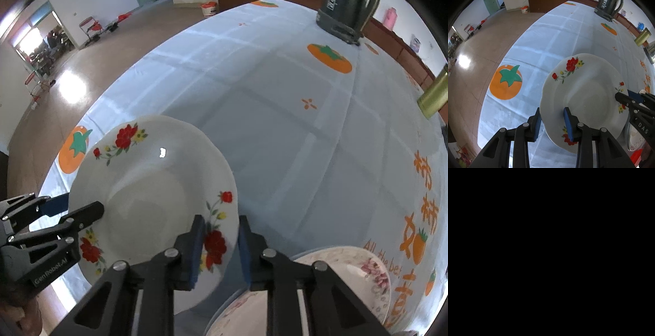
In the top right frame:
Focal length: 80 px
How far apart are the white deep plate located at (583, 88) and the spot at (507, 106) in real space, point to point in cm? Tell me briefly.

Around 15.0 centimetres, point to point.

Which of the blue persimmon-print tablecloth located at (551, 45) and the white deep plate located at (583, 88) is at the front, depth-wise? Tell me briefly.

The white deep plate is closer.

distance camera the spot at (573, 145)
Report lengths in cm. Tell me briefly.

Around 9.9 centimetres.

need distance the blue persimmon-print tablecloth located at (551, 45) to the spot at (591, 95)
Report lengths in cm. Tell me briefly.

It's about 14.2 centimetres.

